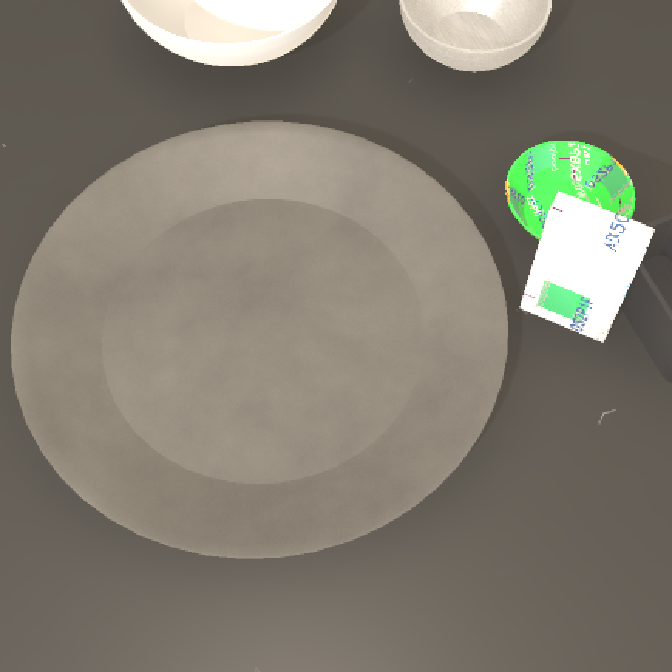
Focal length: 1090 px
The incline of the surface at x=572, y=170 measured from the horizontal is 59°.
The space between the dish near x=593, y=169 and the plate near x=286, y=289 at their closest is 2.1 cm.
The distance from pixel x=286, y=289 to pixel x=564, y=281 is 14.9 cm.
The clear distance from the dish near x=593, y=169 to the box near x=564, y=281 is 1.9 cm.
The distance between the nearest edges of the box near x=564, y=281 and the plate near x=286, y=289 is 1.1 cm.
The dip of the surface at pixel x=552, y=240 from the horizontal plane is 90°.
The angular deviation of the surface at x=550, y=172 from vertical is 32°.
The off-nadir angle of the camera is 28°.
